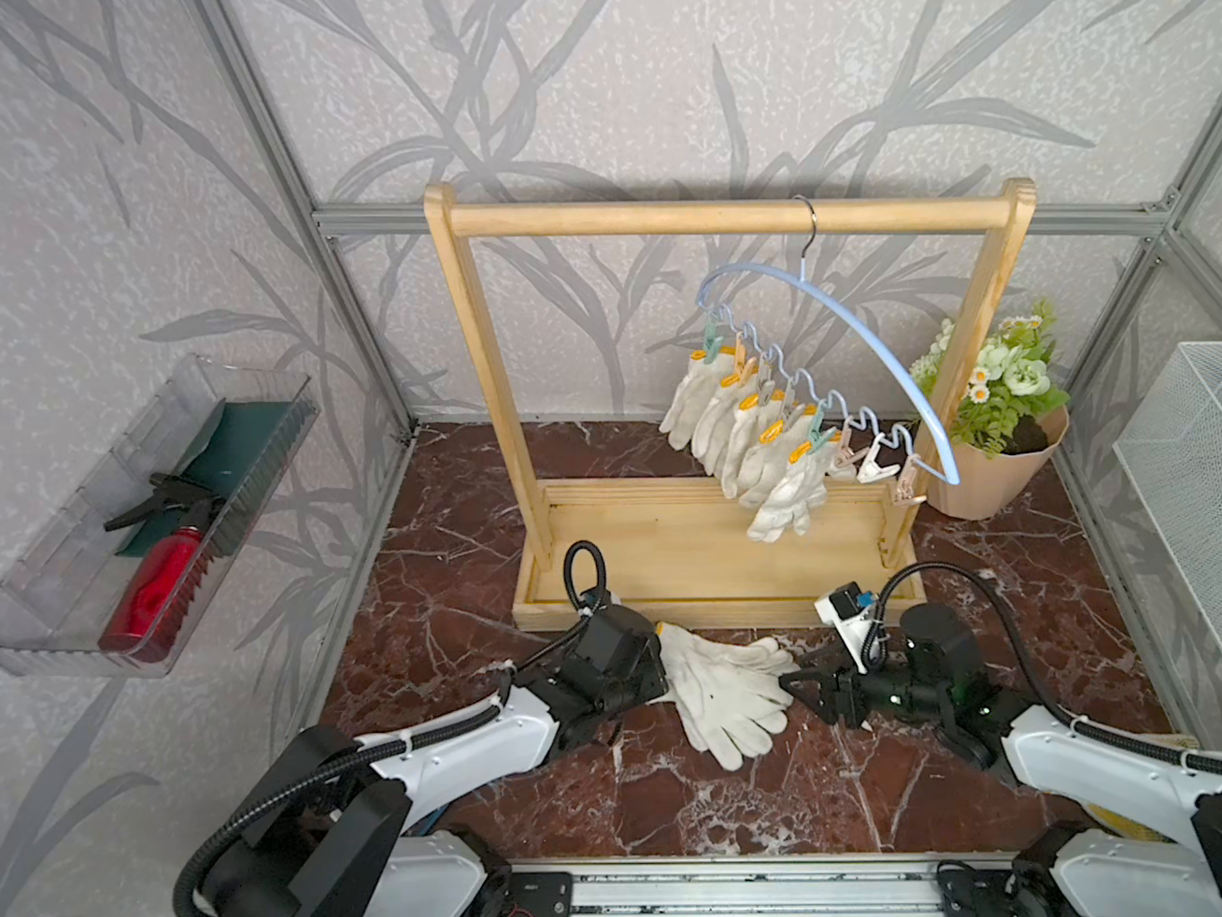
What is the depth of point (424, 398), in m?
1.24
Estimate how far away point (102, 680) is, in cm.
65.6
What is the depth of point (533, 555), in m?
0.99
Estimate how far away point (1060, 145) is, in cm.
90.9
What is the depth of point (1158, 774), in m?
0.50
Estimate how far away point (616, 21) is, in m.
0.80
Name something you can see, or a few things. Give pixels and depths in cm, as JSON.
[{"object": "red spray bottle", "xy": [148, 616], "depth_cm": 57.1}, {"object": "green cloth in tray", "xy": [227, 461], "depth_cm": 73.8}]
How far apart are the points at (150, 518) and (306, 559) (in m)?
0.34
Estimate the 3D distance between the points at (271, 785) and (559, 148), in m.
0.79
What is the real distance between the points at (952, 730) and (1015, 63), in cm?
77.7
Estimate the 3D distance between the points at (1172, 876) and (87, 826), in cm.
93.1
